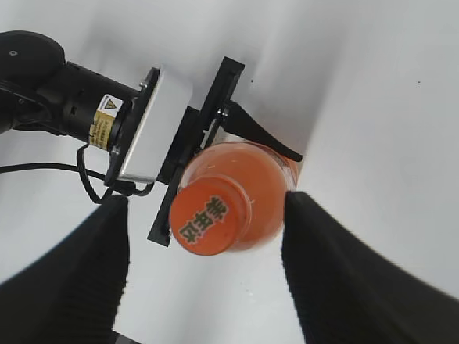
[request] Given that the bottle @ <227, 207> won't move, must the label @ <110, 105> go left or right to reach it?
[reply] right
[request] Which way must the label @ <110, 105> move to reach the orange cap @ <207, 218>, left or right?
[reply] right
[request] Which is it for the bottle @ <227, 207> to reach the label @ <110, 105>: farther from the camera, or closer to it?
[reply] farther
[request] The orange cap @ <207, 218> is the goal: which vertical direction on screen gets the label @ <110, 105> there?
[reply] down
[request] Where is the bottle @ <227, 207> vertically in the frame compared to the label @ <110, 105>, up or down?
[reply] down
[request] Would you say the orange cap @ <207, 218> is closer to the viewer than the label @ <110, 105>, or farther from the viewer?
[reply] closer
